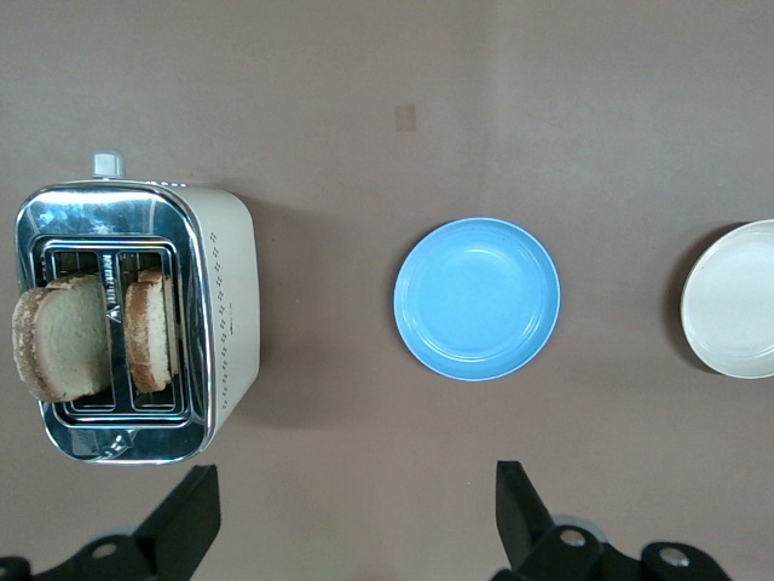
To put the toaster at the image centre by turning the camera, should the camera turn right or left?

Left

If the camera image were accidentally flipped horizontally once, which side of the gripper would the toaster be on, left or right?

Right

